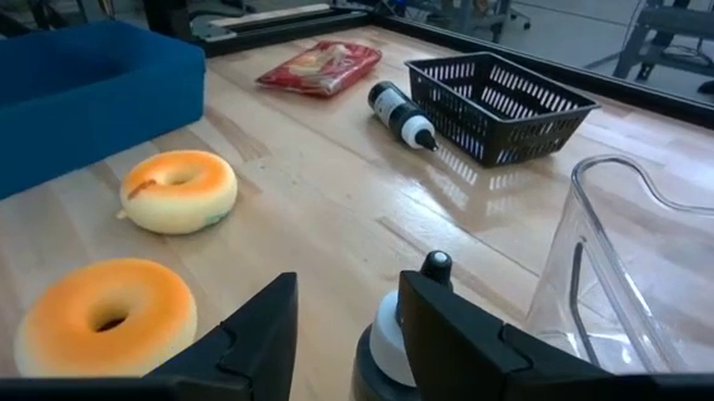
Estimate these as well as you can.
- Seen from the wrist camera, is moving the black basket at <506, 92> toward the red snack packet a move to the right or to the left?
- left
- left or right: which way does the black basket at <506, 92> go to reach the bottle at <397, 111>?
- left
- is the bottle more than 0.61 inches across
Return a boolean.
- true
